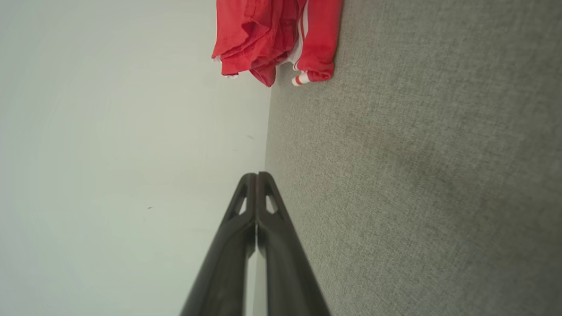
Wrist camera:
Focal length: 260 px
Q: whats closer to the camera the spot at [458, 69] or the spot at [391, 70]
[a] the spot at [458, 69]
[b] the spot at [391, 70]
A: a
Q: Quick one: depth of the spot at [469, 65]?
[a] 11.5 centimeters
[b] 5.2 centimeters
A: a
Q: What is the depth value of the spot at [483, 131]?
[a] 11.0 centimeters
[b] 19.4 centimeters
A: a
